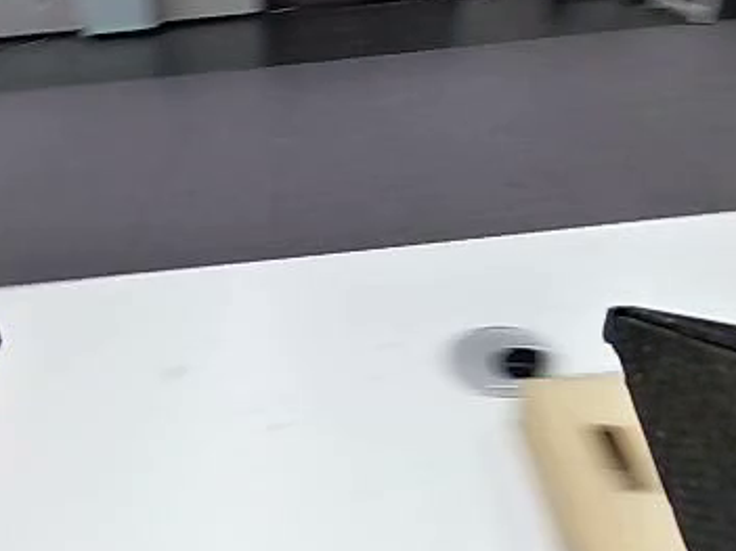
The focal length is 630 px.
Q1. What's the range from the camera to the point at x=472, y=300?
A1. 44.4 centimetres

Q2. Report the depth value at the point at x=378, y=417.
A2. 34.7 centimetres

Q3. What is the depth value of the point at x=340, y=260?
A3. 50.6 centimetres

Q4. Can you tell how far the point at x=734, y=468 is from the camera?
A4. 7.1 centimetres

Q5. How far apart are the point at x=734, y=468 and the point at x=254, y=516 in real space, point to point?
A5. 26.0 centimetres

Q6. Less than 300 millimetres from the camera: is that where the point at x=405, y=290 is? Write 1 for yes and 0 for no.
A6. 0

